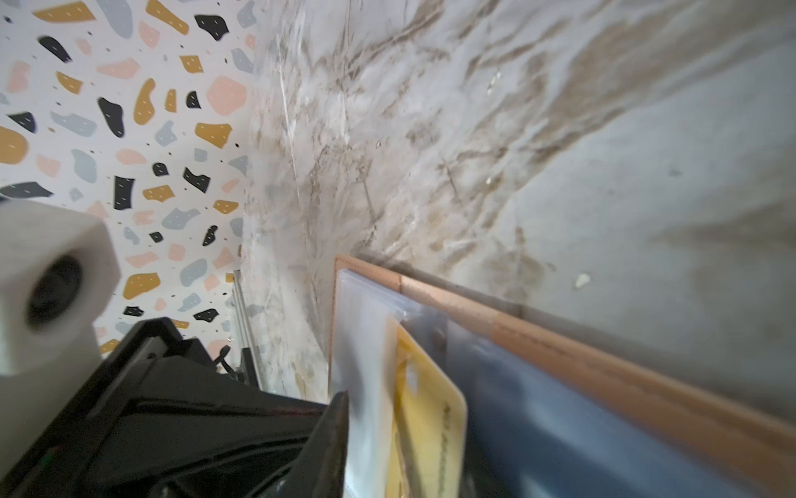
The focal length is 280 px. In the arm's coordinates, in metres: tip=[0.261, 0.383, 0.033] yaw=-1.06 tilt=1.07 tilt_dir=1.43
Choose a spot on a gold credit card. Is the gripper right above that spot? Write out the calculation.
Gold credit card: at (429, 421)
Spot straight below the gripper: (406, 403)
Error right in the image ≈ 0.014 m
Error up in the image ≈ 0.000 m
Image right, in the arm's axes = (cos(yaw), sin(yaw)) = (cos(-1.06), sin(-1.06)) = (0.489, -0.872)
Image up, in the arm's axes = (-sin(yaw), cos(yaw)) = (0.872, 0.489)
Move = error right · image right + error up · image up = 0.014 · (0.489, -0.872) + 0.000 · (0.872, 0.489) = (0.007, -0.012) m
Goal = tip + move = (0.261, 0.383) + (0.007, -0.012) = (0.268, 0.371) m
Distance to move = √(0.007² + (-0.012)²) = 0.014 m
Lined up (within 0.02 m)? 0.014 < 0.02, so yes
